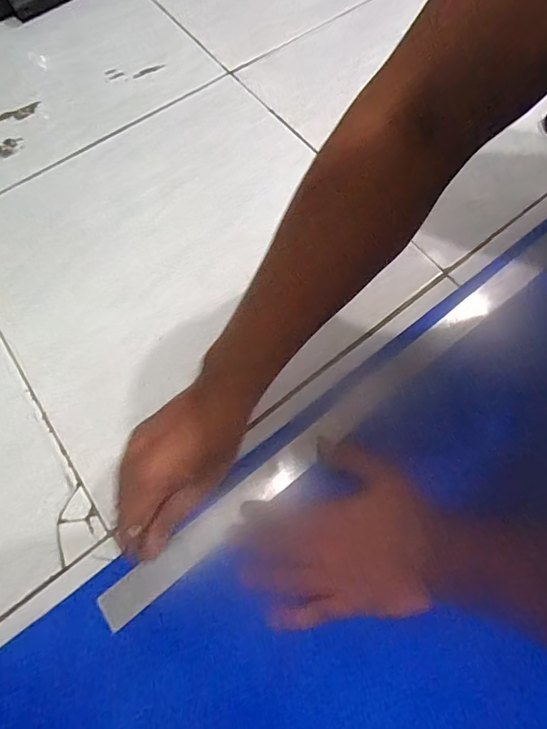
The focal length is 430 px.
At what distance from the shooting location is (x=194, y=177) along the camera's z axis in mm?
491

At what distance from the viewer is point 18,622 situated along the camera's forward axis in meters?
0.368

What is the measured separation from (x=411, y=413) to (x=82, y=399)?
0.993 feet

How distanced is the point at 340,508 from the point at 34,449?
0.899ft

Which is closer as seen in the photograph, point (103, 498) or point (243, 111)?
point (103, 498)

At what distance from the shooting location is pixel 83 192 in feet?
1.613

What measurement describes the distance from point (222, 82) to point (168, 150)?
130 millimetres

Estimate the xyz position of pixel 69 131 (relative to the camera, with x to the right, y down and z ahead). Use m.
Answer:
(-0.255, -0.294, 0.522)

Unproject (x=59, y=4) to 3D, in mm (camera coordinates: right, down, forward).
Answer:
(-311, -527, 585)

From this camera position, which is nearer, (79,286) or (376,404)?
(376,404)

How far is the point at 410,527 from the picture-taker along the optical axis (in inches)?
13.00

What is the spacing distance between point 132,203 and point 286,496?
0.355 metres

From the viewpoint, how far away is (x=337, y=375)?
1.364ft

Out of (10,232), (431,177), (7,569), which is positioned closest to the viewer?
(431,177)

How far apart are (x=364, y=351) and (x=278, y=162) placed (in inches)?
9.88

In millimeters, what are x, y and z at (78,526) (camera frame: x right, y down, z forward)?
(-161, 130, 387)

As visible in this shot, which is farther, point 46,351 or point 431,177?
point 46,351

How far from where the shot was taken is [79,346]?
43.5cm

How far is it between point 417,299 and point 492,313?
7.4 centimetres

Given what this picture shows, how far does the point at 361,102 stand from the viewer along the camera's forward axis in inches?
9.96

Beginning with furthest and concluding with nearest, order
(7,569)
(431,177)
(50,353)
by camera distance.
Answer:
1. (50,353)
2. (7,569)
3. (431,177)

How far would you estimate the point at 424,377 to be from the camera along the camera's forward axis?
1.320 ft

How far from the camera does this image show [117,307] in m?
0.447
